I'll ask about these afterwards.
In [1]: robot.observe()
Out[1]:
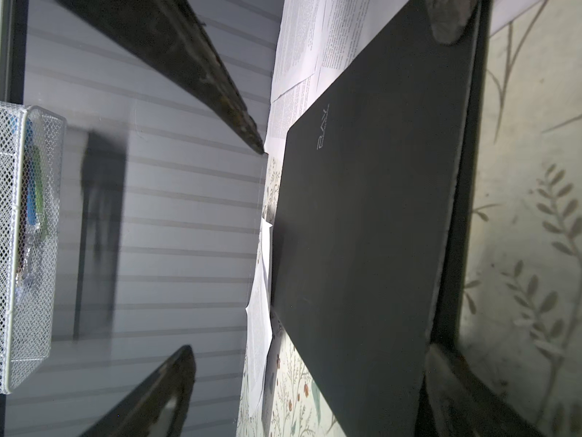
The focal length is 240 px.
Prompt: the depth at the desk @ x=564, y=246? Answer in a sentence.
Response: From where the picture was taken, the desk @ x=564, y=246 is about 7.0 centimeters away.

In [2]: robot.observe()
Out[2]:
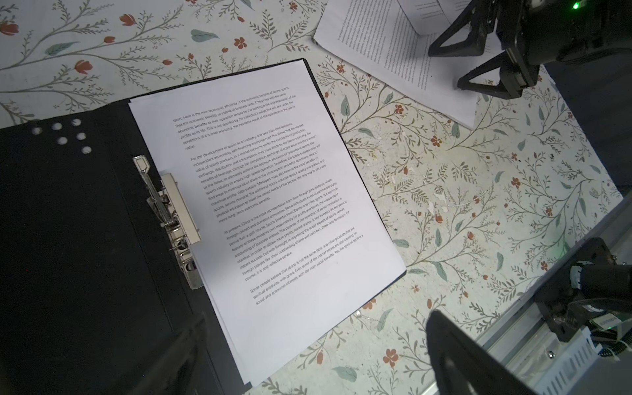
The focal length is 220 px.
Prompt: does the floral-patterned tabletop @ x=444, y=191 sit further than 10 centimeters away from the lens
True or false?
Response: True

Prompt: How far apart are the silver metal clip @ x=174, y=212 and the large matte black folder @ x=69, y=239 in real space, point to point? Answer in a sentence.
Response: The distance of the silver metal clip @ x=174, y=212 from the large matte black folder @ x=69, y=239 is about 9.3 centimeters.

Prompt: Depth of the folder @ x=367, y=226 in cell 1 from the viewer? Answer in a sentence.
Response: Seen from the camera, the folder @ x=367, y=226 in cell 1 lies at a depth of 14.9 centimeters.

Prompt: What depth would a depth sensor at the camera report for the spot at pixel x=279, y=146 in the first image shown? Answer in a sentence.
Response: From the lens, the spot at pixel x=279, y=146 in the first image shown is about 43.9 centimeters away.

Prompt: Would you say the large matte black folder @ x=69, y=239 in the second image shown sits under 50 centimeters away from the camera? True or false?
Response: True

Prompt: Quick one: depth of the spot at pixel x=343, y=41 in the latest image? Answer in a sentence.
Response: As far as I can tell, the spot at pixel x=343, y=41 in the latest image is 34.3 centimeters from the camera.

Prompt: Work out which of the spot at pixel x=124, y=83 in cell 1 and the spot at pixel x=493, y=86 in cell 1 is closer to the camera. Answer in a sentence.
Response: Measured from the camera, the closer of the spot at pixel x=124, y=83 in cell 1 and the spot at pixel x=493, y=86 in cell 1 is the spot at pixel x=493, y=86 in cell 1.

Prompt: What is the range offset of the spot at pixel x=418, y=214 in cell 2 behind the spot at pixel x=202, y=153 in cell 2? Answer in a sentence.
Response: The depth of the spot at pixel x=418, y=214 in cell 2 minus the depth of the spot at pixel x=202, y=153 in cell 2 comes out to 6.4 centimeters.

